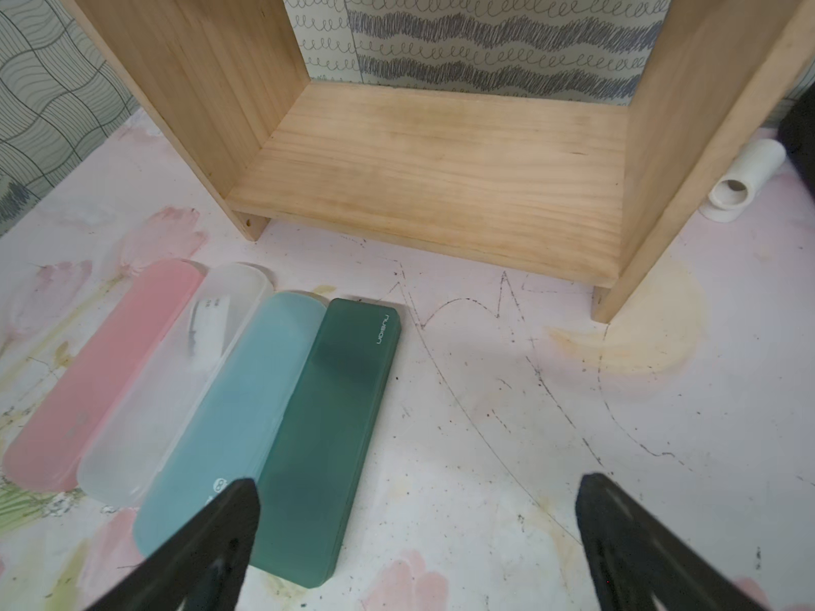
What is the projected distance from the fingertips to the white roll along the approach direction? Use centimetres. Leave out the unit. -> 26.2
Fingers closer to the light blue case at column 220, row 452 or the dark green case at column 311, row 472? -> dark green case
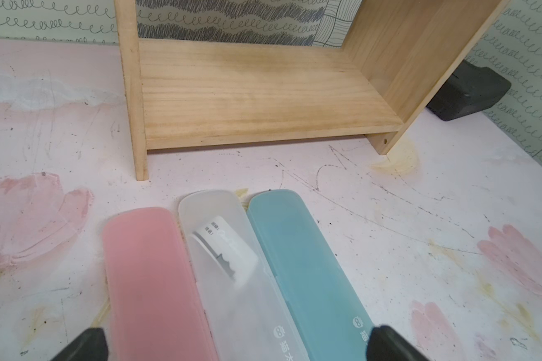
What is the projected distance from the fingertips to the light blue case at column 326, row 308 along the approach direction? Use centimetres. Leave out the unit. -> 13.1
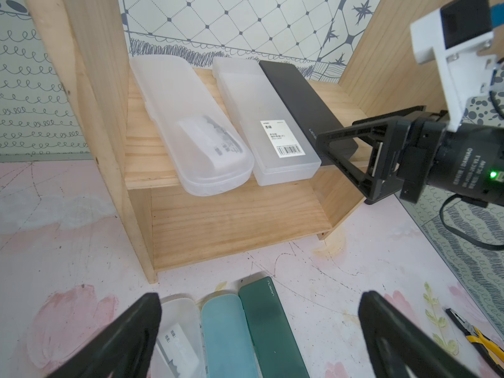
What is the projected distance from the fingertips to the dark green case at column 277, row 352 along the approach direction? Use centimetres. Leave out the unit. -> 13.5
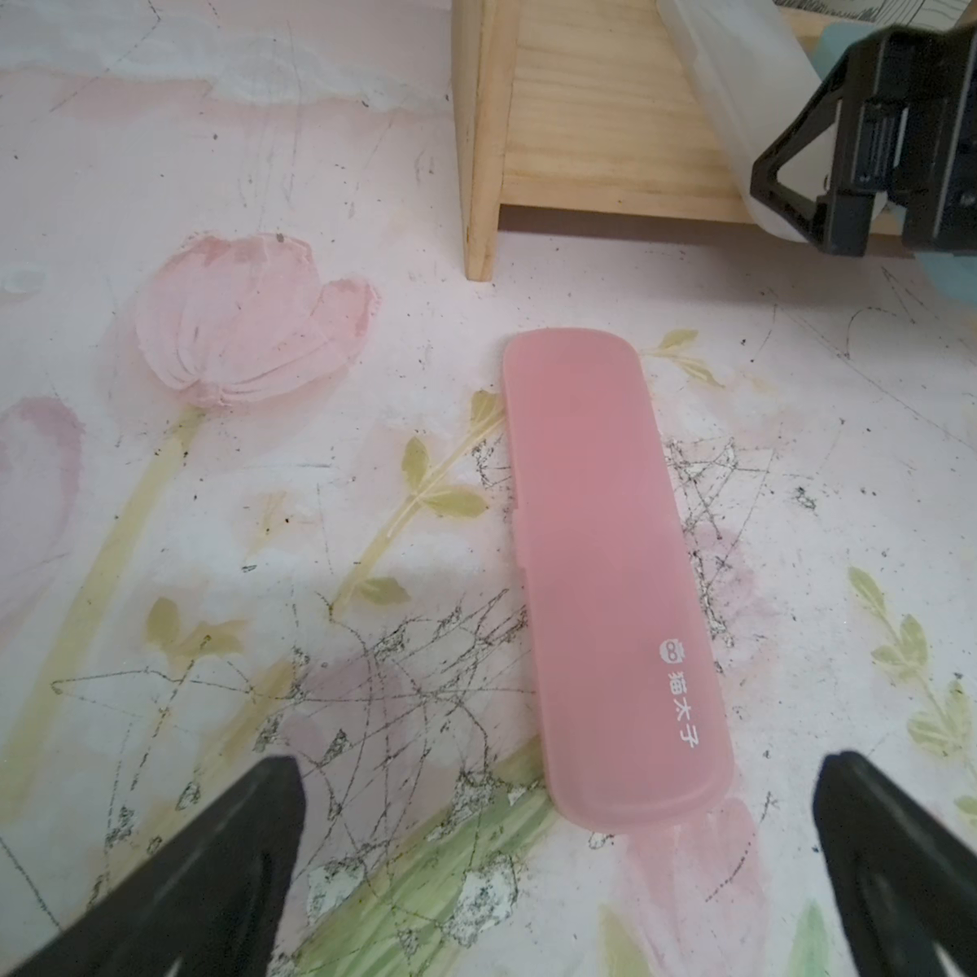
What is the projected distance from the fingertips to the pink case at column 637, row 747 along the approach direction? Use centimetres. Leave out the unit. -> 8.0
